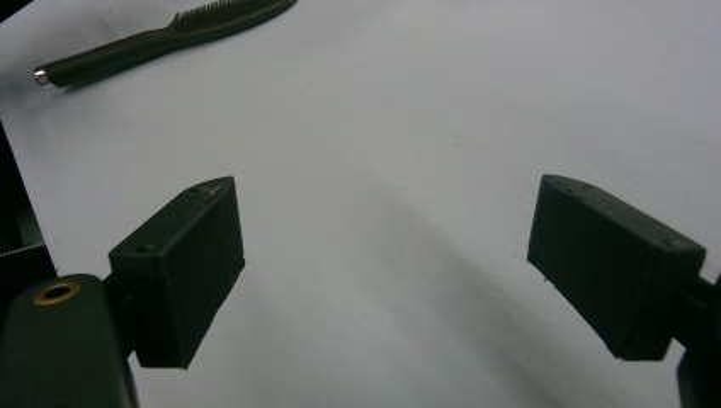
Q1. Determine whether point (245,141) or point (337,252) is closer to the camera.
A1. point (337,252)

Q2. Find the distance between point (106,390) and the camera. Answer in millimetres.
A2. 46 mm

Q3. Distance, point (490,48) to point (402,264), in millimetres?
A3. 131 mm

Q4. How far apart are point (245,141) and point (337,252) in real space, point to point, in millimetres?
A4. 97 mm

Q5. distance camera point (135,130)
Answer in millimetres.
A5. 253 mm

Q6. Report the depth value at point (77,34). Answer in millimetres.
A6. 360 mm

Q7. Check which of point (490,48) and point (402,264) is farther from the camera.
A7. point (490,48)

